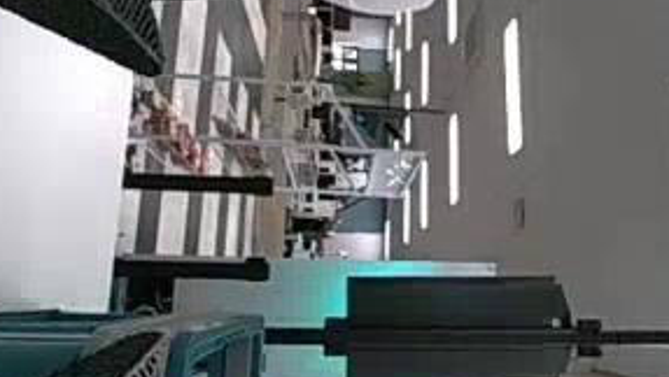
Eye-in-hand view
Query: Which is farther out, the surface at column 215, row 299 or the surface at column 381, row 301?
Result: The surface at column 215, row 299
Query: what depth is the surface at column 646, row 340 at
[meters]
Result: 1.46m
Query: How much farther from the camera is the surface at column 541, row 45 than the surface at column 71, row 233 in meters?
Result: 3.31m
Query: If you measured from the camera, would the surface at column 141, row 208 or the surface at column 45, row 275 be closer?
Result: The surface at column 45, row 275
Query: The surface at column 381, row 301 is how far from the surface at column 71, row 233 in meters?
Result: 1.09m
